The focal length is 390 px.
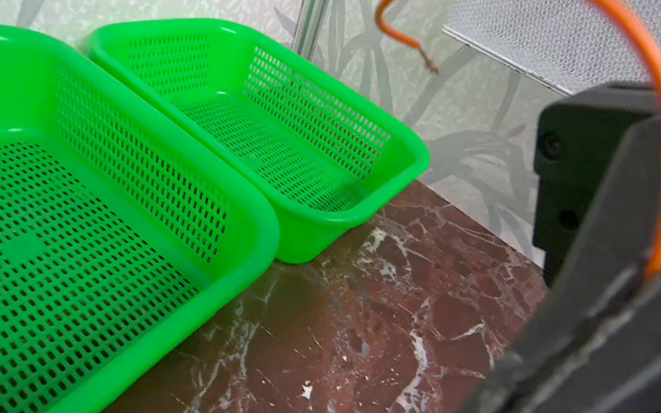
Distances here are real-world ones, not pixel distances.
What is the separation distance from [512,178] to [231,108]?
44.8 cm

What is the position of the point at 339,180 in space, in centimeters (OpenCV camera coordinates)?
(0.9, -3.1, 55.9)

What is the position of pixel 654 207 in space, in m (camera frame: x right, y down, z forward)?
(0.057, 0.001, 0.077)

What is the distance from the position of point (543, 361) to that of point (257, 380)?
28.1cm

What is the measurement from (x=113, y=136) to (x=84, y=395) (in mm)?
274

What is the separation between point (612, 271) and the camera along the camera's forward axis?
7.1 centimetres

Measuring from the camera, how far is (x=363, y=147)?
549 millimetres

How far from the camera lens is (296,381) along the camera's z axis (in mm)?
316

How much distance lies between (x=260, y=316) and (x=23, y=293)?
0.638 feet

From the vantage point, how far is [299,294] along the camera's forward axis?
387mm

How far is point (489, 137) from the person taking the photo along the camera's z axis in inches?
25.73

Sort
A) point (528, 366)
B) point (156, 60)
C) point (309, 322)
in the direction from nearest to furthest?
point (528, 366), point (309, 322), point (156, 60)

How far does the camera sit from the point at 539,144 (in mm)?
124

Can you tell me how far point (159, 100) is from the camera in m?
0.37

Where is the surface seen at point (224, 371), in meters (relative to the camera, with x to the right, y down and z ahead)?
(-0.086, 0.126, 0.300)

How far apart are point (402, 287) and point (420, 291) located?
2.3 centimetres

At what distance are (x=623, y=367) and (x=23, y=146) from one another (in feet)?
1.67

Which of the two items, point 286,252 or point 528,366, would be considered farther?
point 286,252

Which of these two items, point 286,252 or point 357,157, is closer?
point 286,252

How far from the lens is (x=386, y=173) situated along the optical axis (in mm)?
527

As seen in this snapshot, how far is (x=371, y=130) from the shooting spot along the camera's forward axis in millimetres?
541

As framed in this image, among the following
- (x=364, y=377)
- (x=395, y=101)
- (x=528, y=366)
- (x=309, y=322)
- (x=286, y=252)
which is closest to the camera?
(x=528, y=366)

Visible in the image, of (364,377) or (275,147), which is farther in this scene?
(275,147)
